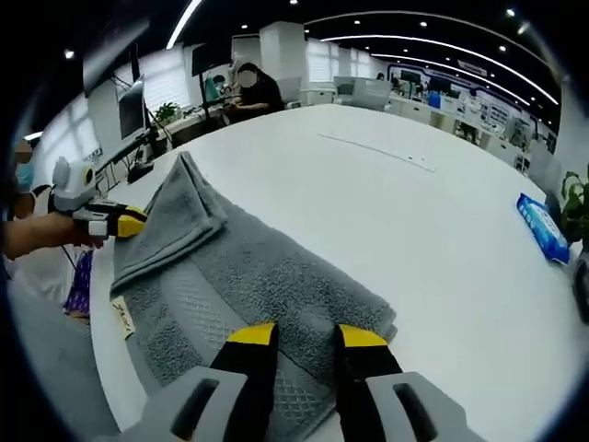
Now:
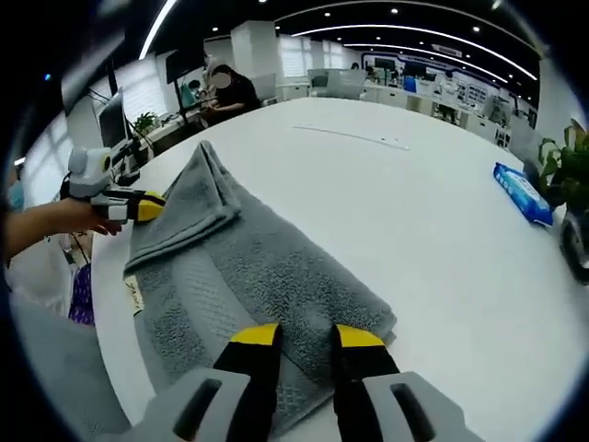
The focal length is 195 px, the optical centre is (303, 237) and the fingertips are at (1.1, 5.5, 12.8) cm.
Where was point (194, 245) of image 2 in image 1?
[181, 260]
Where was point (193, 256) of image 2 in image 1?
[181, 271]
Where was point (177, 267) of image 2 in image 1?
[165, 284]
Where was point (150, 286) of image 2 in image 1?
[139, 306]
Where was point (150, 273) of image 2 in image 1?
[138, 292]
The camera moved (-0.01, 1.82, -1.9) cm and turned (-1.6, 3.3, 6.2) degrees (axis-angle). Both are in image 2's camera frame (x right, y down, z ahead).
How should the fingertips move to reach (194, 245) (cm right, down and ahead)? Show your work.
In image 1: (181, 260)
Lens distortion: too large to triangulate
Depth by eye: about 16.5 cm
Right of the camera: about -10.4 cm
Down from the camera: about 0.8 cm
Offset = (right, down, depth) - fingertips = (-10.4, 0.8, 16.5) - (1.1, 5.5, 12.8) = (-11.5, -4.7, 3.7) cm
Between the fingers? no
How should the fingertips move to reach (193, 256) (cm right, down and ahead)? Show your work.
In image 1: (181, 271)
Lens distortion: too large to triangulate
Depth by eye: about 15.6 cm
Right of the camera: about -9.9 cm
Down from the camera: about 1.7 cm
Offset = (right, down, depth) - fingertips = (-9.9, 1.7, 15.6) - (1.1, 5.5, 12.8) = (-11.0, -3.8, 2.8) cm
Between the fingers? no
